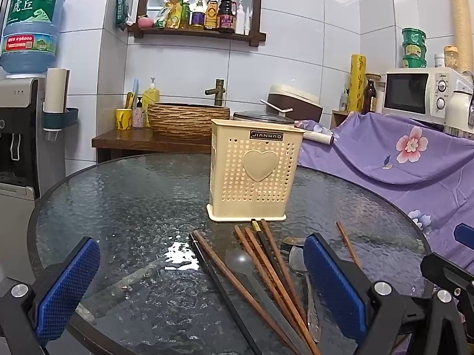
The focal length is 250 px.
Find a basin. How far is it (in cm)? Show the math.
Pixel: (189, 119)
Edges: (187, 138), (189, 105)
Apparent span = sqrt((189 - 187)^2 + (138 - 105)^2) = 33 px
Real span ≈ 14.1 cm
Depth = focal length * real span / apparent span = 250 * 14.1 / 33 = 106.8 cm
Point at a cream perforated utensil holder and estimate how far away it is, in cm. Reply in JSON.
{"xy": [253, 171], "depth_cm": 38.3}
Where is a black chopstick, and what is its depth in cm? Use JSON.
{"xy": [236, 315], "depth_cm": 21.0}
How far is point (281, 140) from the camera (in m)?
0.373
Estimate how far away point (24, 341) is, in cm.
4.3
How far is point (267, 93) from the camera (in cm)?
142.4
